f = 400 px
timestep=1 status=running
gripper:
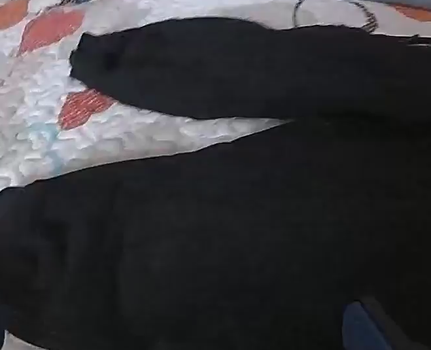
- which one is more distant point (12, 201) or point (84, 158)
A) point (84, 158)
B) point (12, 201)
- A)
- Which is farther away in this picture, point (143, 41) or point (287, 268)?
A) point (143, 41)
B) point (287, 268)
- A)
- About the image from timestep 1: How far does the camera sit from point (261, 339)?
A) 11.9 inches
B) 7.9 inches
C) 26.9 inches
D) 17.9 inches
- B)
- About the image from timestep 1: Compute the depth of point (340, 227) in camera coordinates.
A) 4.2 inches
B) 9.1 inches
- B)
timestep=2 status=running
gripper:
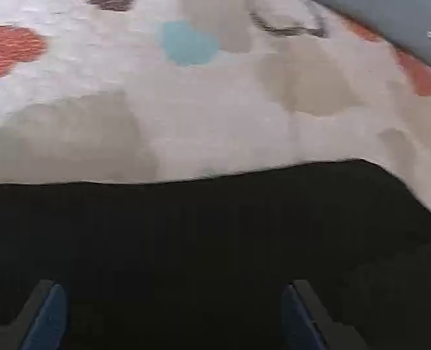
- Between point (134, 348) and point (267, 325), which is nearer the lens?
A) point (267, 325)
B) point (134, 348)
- B)
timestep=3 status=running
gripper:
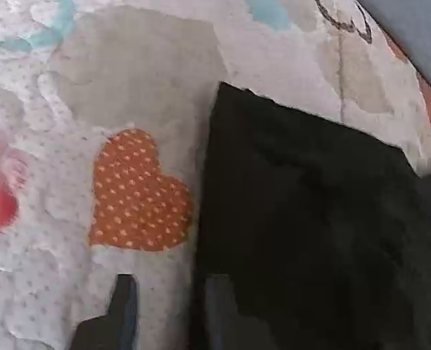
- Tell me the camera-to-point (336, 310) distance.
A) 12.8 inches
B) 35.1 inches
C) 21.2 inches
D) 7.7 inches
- D)
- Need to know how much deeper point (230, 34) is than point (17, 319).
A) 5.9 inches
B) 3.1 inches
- A)
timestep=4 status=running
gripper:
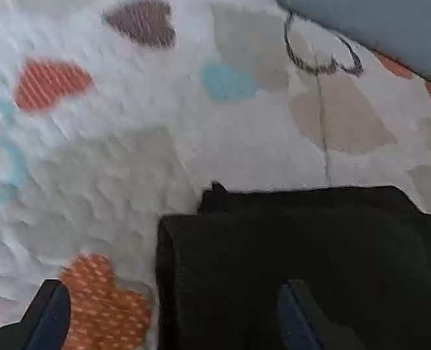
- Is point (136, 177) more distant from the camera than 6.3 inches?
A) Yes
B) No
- A)
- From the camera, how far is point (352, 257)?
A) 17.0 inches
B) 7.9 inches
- B)
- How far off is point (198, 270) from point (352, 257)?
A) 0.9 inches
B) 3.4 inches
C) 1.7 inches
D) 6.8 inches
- B)
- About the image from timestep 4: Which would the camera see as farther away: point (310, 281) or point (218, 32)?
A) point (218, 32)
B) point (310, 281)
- A)
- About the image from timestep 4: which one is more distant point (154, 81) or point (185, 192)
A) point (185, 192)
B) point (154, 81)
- B)
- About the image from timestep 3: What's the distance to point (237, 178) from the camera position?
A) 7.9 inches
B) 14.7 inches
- A)
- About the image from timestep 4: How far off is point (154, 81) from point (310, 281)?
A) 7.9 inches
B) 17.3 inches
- A)
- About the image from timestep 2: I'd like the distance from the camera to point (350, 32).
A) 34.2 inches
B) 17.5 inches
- B)
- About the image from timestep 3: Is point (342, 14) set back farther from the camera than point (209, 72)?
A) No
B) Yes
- B)
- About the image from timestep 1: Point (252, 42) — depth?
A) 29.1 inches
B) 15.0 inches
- B)
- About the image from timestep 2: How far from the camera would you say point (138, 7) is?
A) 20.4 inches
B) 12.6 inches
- B)
